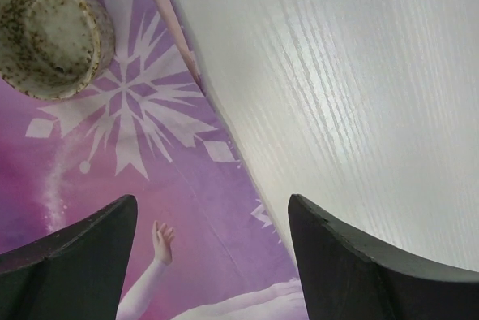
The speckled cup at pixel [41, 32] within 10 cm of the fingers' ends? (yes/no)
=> no
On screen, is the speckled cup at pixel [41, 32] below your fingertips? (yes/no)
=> no
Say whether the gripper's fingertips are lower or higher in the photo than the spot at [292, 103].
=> lower
